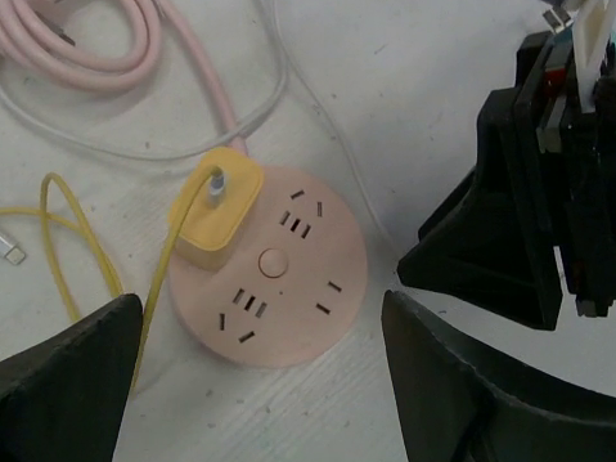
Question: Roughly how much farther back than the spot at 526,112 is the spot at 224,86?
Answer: 0.125 m

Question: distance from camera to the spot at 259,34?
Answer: 0.298 m

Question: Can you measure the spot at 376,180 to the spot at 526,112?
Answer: 0.144 m

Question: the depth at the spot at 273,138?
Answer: 0.288 m

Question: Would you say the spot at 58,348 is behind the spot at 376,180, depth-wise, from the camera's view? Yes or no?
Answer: no

